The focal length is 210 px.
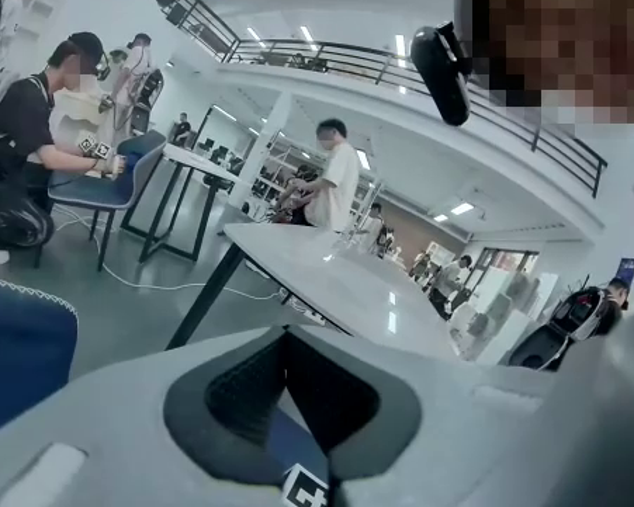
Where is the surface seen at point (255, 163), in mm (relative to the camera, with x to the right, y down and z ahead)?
(-1141, -1680, 3606)

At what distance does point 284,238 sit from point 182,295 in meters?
0.946

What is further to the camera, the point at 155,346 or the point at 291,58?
the point at 291,58

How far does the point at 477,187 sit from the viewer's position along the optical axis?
3677 mm

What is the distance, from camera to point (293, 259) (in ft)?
1.694

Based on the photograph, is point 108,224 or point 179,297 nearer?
point 108,224

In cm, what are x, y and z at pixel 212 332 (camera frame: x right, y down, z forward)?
(-56.2, 45.3, 107.5)

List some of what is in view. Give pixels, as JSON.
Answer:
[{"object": "table", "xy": [203, 163]}]

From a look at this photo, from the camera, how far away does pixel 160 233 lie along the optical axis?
5.077ft

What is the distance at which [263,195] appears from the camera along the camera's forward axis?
4.214 metres

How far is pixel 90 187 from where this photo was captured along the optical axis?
69.0cm

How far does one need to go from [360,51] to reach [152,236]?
4.403 metres

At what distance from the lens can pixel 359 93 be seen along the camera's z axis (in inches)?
109.03

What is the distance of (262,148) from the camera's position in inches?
139.02

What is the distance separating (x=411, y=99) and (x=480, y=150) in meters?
1.215

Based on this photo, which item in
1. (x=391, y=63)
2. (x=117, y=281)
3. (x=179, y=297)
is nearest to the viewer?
(x=117, y=281)

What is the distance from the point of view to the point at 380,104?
8.966 feet

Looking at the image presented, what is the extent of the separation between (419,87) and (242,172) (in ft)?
11.450
